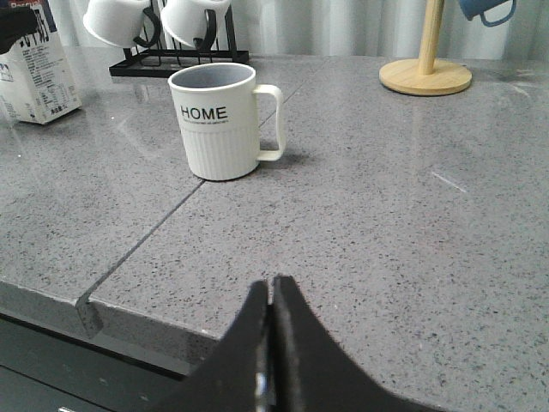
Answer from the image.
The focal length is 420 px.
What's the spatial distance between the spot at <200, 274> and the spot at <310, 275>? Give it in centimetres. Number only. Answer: 8.2
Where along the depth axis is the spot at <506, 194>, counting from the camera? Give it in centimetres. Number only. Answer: 37.1
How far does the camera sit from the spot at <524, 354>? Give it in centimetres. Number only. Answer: 24.1
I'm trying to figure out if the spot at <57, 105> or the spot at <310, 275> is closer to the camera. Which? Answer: spot at <310, 275>
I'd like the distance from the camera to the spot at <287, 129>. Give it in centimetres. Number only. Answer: 52.1
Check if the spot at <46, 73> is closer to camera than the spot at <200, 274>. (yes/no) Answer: No.
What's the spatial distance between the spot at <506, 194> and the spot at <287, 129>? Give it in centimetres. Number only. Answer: 25.1
